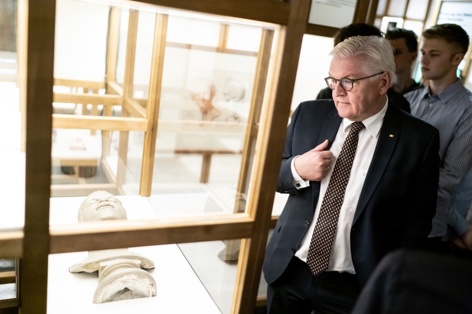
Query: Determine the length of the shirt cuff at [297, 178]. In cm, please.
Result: 11 cm end to end.
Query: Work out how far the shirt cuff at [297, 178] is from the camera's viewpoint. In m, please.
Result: Close to 2.48 m.
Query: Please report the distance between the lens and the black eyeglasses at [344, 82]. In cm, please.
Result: It's roughly 240 cm from the lens.
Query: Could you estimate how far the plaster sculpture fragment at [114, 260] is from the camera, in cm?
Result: The plaster sculpture fragment at [114, 260] sits about 223 cm away.
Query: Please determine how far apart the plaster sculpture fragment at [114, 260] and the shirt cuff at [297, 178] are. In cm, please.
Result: About 73 cm apart.
